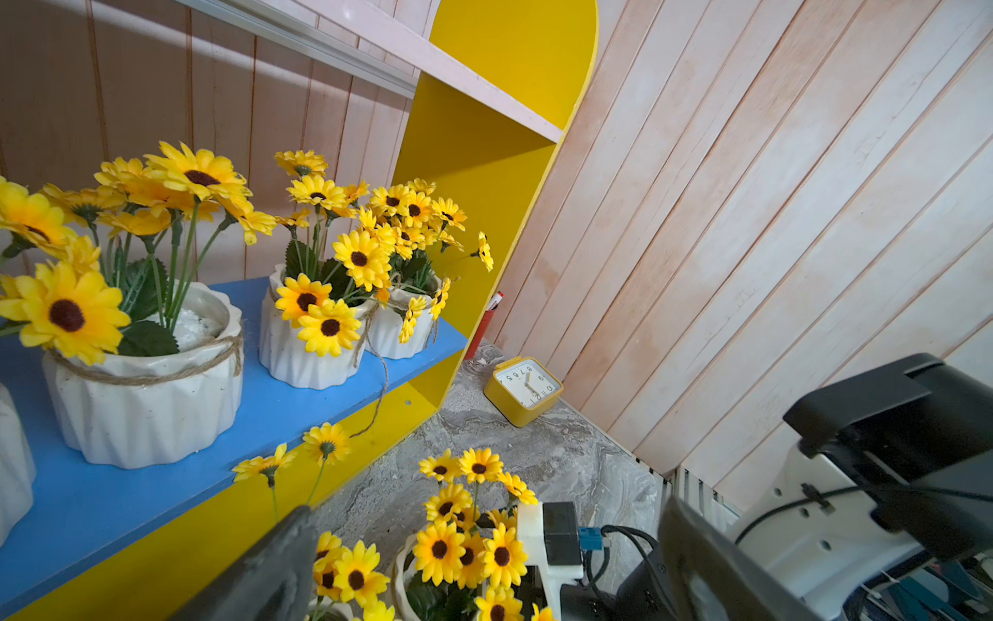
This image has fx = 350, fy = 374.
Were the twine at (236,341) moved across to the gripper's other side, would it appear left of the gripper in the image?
No.
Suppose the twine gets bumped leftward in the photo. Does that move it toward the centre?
No.
